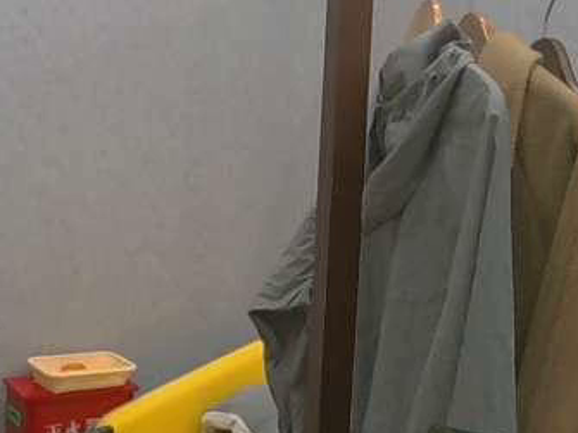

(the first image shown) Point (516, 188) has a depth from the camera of 0.61 m.
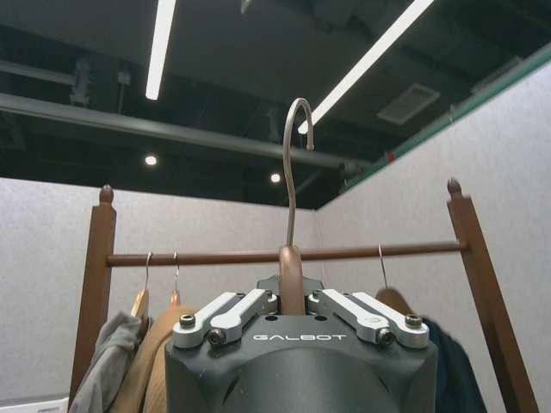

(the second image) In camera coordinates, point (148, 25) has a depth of 2.91 m.
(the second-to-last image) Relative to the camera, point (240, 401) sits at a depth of 1.99 m.
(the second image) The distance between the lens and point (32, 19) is 2.80 m.
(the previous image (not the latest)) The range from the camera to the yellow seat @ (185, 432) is 2.00 m.
